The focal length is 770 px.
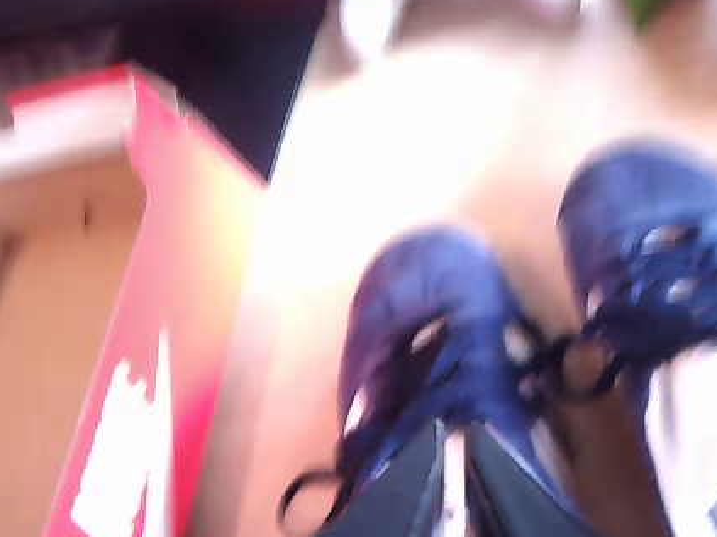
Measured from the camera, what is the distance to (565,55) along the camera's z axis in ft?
1.451

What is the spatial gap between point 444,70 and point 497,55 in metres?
0.034

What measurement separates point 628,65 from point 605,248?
0.179 meters

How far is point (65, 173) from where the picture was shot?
49.4 cm

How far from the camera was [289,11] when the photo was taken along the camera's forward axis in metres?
0.576

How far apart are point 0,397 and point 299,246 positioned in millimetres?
203

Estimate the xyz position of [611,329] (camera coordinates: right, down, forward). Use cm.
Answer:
(9.1, 2.2, 27.0)

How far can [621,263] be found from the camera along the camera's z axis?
0.275 metres

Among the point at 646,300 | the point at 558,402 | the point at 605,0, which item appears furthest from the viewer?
the point at 605,0

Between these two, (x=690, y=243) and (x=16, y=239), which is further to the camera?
(x=16, y=239)

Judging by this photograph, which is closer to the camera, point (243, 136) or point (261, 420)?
point (261, 420)

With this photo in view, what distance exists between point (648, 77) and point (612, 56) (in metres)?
0.028

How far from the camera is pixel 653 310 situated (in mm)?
256

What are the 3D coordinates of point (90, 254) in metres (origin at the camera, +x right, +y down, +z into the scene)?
(-0.171, -0.009, 0.519)

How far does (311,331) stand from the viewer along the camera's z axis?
415mm

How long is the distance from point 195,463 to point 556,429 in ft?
0.570

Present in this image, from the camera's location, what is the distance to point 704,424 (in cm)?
22.7

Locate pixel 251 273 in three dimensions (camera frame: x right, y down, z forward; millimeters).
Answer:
(-61, 3, 455)

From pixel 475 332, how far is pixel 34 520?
280mm

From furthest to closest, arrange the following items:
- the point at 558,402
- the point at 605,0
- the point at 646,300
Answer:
the point at 605,0 > the point at 558,402 > the point at 646,300

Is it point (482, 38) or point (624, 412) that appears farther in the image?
point (482, 38)

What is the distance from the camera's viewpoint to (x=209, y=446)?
1.325 ft

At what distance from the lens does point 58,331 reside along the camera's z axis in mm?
495
